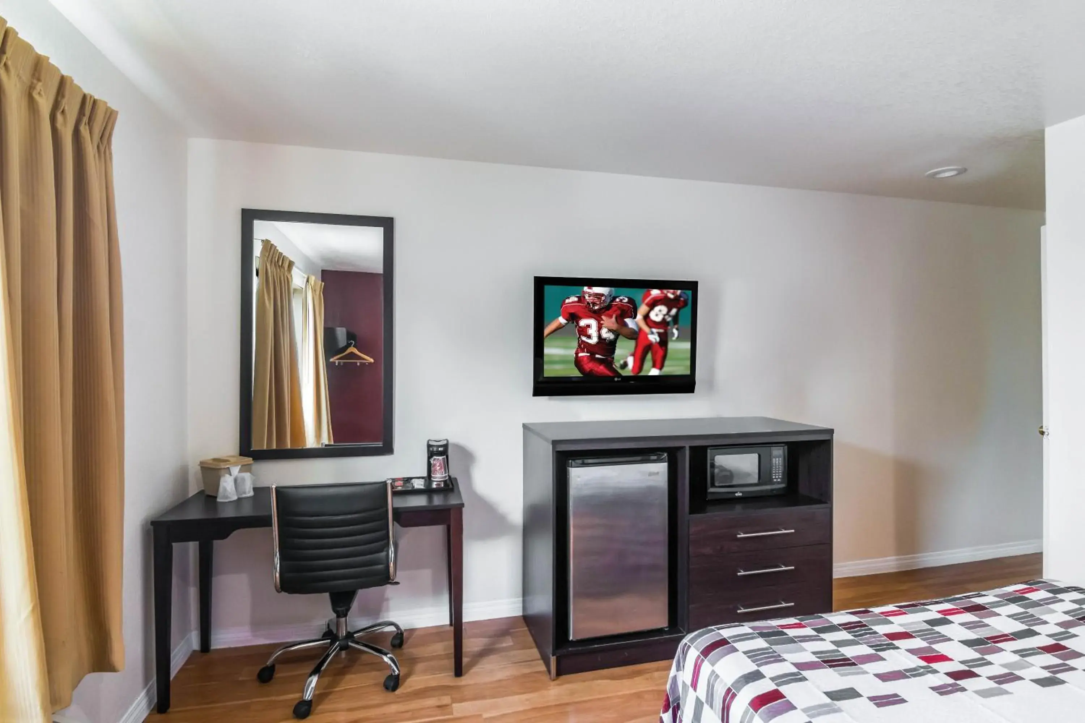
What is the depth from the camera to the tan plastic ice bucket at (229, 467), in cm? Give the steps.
Edges: (198, 465), (252, 465)
Actual size parallel to the image plane: about 24.7 cm
Size in the image = 252 - 198 = 54 px
Focal length: about 600 px
Distance = focal length * actual size / size in the image = 600 * 24.7 / 54 = 274.4 cm
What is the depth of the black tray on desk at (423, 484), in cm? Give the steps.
Edges: (390, 482), (456, 479)
Actual size parallel to the image plane: about 32.7 cm
Size in the image = sqrt((456 - 390)^2 + (482 - 479)^2) = 66 px
Distance = focal length * actual size / size in the image = 600 * 32.7 / 66 = 297.3 cm
